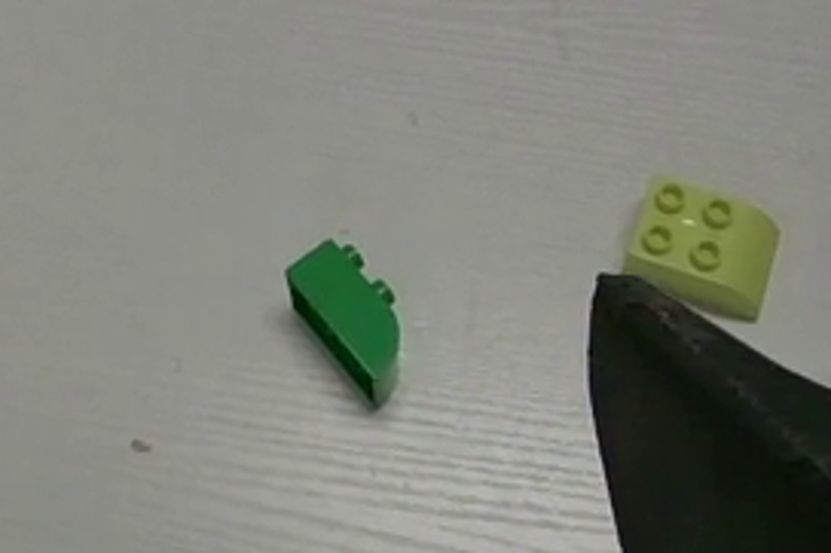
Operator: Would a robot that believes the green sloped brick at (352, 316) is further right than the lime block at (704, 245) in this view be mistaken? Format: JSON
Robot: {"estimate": "yes"}
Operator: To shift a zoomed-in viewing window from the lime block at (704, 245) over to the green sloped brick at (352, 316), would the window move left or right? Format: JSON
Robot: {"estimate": "left"}
